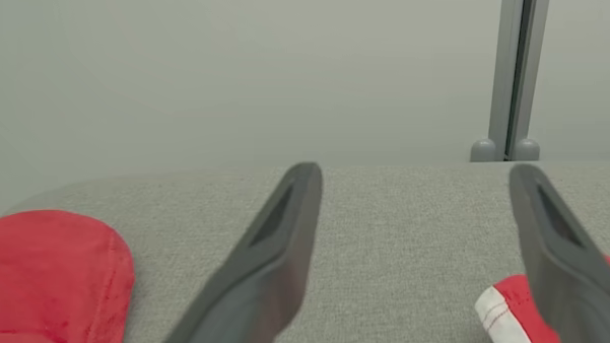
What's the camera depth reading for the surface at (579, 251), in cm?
Roughly 7.2 centimeters.
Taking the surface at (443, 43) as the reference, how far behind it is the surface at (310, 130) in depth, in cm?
Roughly 10.6 centimeters.
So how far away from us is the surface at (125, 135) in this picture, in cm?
Roughly 85.0 centimeters.
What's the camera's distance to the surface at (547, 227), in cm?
Roughly 7.8 centimeters.
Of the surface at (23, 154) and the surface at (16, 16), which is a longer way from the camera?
The surface at (23, 154).
